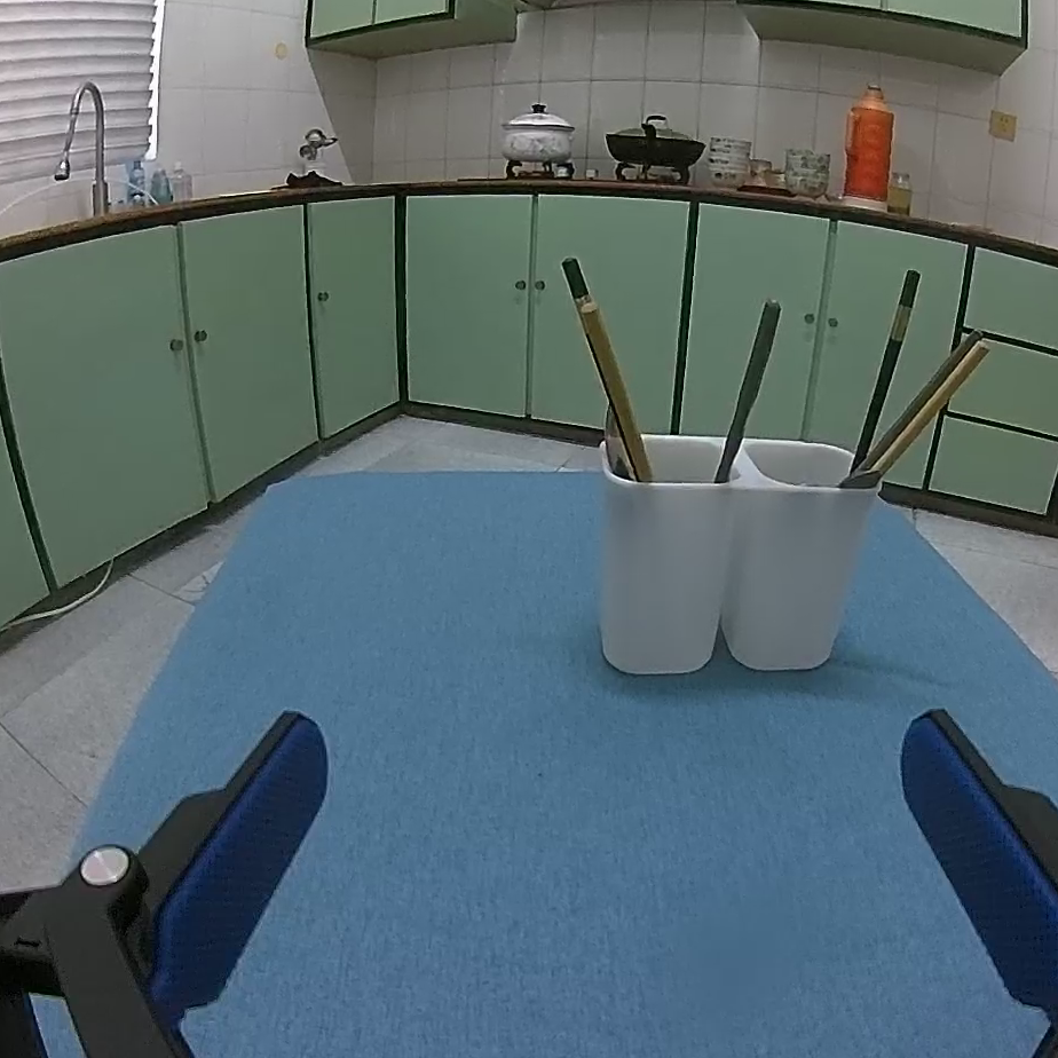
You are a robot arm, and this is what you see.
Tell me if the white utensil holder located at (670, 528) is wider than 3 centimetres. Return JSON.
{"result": true}
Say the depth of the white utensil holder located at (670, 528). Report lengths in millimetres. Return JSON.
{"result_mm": 359}
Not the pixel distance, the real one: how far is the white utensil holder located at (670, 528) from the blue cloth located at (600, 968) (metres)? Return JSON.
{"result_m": 0.213}
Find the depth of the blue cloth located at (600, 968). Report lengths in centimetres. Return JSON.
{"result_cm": 23.6}
